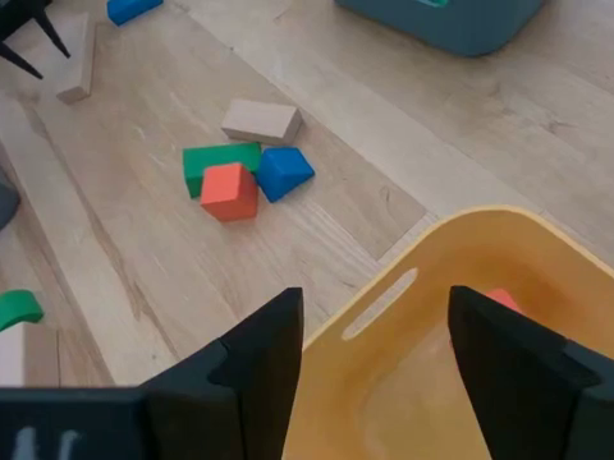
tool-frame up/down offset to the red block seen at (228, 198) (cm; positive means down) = +2.2
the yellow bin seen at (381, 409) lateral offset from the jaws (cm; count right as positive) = +1.5
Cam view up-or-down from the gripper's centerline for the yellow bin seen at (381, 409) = down
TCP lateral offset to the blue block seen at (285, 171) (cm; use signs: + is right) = -4.5
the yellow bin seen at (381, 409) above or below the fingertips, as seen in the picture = below
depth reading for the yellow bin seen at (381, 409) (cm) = 22.9
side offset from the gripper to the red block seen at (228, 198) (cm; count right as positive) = -8.3
